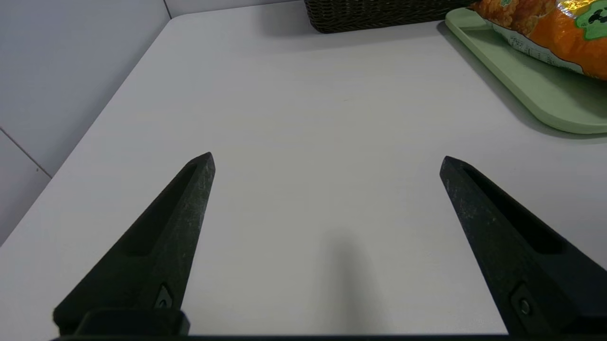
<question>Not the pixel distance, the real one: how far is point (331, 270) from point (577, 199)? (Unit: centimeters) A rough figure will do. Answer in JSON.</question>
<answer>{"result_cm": 17}</answer>
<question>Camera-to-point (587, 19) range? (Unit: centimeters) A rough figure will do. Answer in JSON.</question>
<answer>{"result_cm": 28}</answer>
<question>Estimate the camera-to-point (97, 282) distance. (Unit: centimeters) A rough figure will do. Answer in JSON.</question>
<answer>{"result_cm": 7}</answer>
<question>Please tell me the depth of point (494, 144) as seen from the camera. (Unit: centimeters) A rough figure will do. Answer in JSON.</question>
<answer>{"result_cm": 25}</answer>
